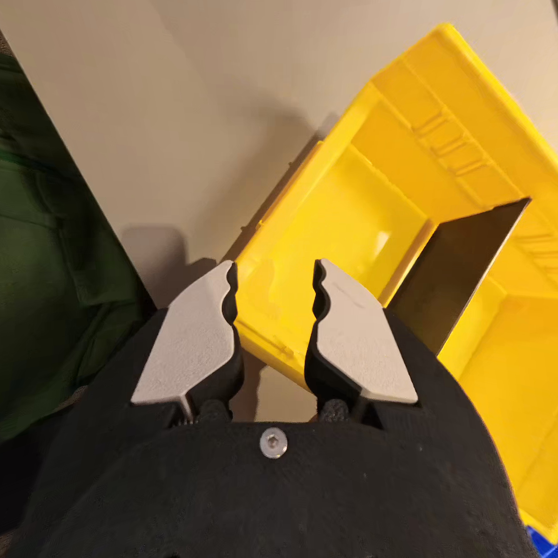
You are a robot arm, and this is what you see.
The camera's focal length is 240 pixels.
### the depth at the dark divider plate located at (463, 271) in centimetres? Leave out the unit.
19.9

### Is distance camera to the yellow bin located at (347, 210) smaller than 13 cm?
No.

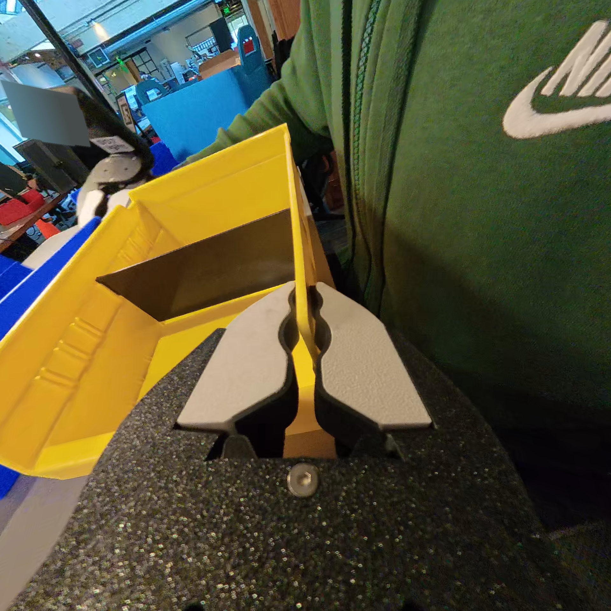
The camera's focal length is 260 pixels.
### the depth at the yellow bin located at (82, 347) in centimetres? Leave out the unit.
20.8

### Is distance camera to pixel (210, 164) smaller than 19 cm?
No.

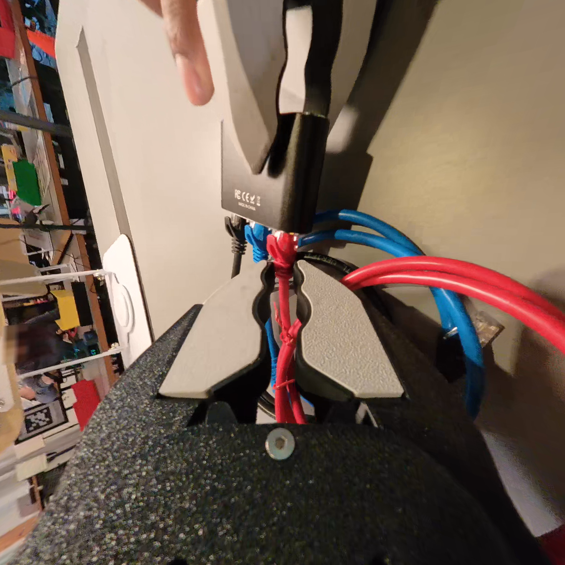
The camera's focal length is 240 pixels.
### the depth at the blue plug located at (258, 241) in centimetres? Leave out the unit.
14.4

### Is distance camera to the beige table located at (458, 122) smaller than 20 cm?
Yes.

